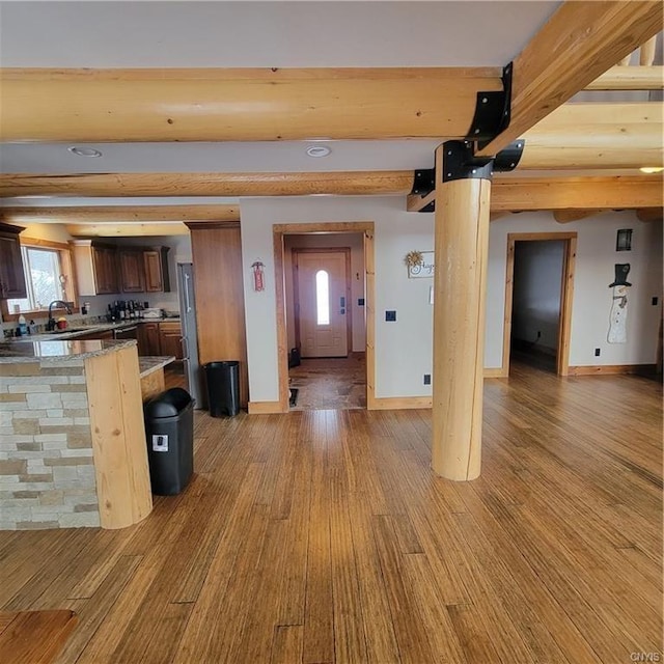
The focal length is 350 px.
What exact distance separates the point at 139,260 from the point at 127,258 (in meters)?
0.22

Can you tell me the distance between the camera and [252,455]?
3.12m

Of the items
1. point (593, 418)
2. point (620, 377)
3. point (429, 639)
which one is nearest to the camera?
point (429, 639)

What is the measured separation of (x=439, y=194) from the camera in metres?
2.47

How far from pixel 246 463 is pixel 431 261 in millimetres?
2888

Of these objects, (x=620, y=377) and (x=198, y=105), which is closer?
(x=198, y=105)

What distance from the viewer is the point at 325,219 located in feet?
12.9

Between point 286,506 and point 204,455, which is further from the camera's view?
point 204,455

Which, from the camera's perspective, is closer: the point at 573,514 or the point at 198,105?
the point at 198,105

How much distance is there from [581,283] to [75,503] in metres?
6.42

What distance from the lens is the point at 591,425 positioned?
11.6 ft

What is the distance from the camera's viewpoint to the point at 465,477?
2637mm

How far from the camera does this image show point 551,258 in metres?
6.60

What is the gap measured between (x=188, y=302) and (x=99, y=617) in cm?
322

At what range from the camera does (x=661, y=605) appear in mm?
1596

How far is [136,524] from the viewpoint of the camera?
2229 millimetres

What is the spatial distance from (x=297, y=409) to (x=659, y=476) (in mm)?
3337

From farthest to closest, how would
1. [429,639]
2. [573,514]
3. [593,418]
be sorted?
[593,418]
[573,514]
[429,639]

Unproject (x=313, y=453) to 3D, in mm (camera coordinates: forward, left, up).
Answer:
(3121, 163, -1096)

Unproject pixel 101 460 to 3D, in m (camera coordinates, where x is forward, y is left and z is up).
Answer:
(2.12, 1.41, -0.78)

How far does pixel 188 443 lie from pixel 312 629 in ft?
5.23

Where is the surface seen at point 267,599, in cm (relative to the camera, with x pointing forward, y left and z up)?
(168, 31, -130)

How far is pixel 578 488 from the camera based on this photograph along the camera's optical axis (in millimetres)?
2510
